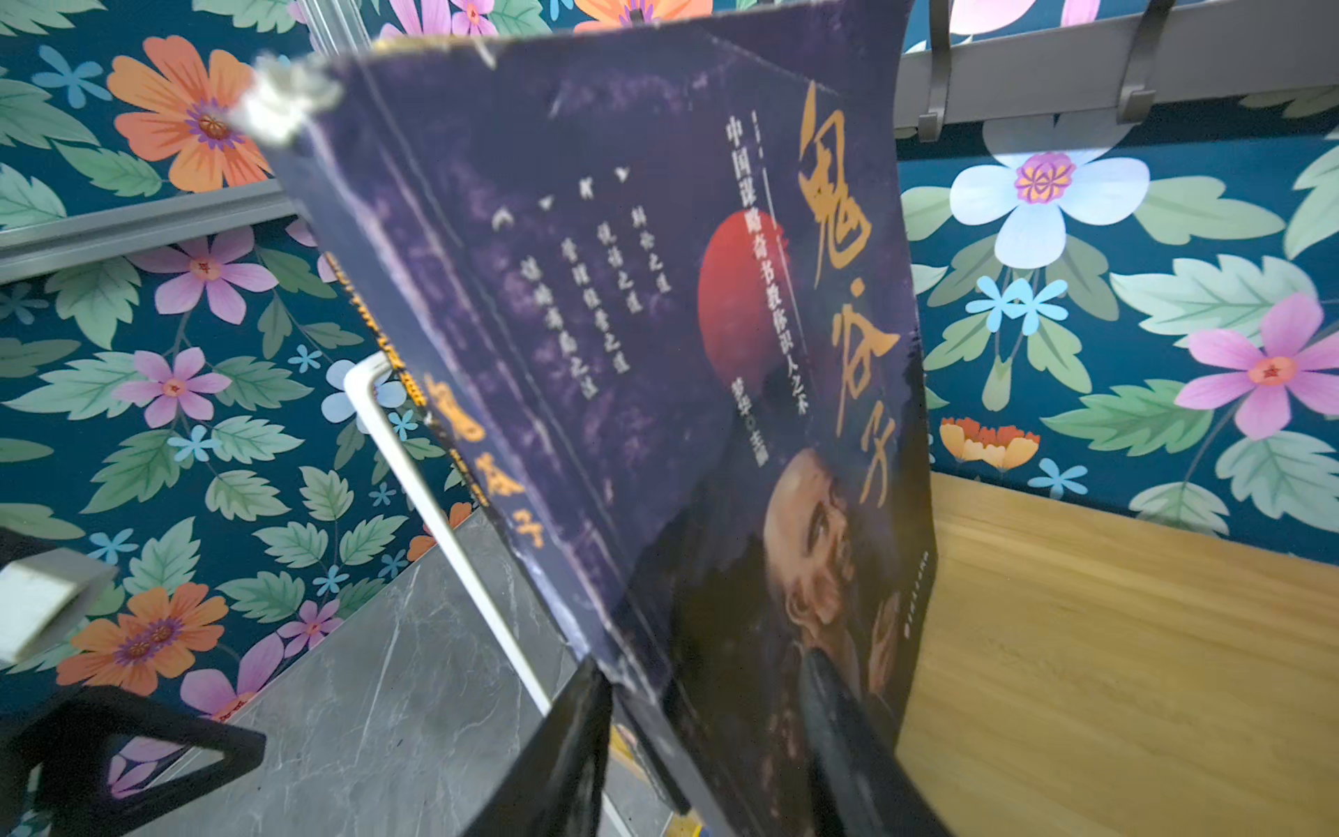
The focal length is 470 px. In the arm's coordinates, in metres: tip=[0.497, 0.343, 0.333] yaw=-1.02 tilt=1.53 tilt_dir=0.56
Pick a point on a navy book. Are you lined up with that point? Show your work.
Navy book: pixel (639, 300)
Spot straight below the gripper: (693, 672)
Offset right in the image ≈ 0.001 m
Offset up in the image ≈ 0.015 m
Image right, in the arm's axes = (cos(yaw), sin(yaw)) = (cos(-1.02), sin(-1.02)) = (0.523, -0.852)
Image up, in the arm's axes = (-sin(yaw), cos(yaw)) = (0.852, 0.523)
Move = offset right × image right + offset up × image up = 0.001 × (0.523, -0.852) + 0.015 × (0.852, 0.523) = (0.013, 0.007) m
Target = tip + move = (0.497, 0.343) + (0.013, 0.007) = (0.510, 0.350) m
Distance to move = √(0.013² + 0.007²) = 0.015 m
Lined up (within 0.02 m)? 0.015 < 0.02, so yes
